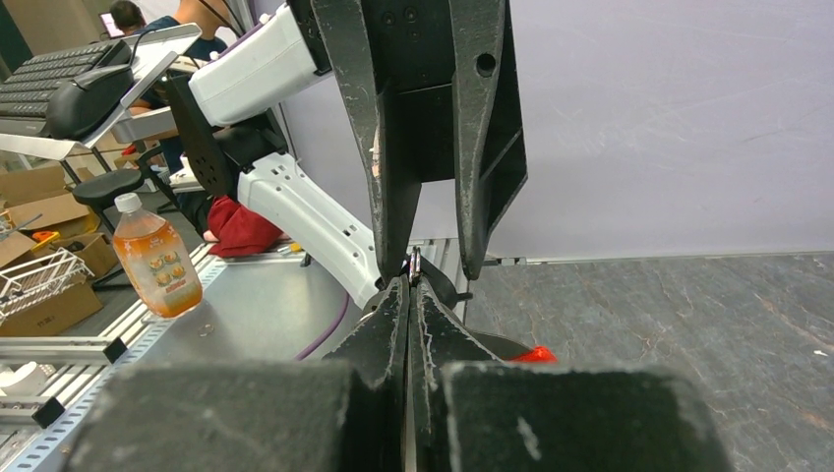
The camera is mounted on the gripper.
- How long is the bottle in actual size?
(1) 469 mm (2) 199 mm (3) 305 mm (4) 130 mm
- 2
- Quick one: depth of the bottle?
(1) 614 mm (2) 412 mm
- 1
